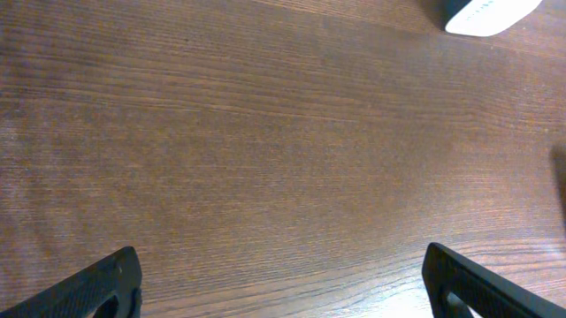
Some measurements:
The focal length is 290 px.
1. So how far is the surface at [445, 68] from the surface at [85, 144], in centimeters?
36.2
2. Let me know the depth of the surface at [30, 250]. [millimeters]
188
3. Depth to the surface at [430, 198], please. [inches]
11.8
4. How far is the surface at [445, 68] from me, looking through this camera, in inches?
12.9
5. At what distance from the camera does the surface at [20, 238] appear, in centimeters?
18.7
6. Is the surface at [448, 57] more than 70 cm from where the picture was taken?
nope
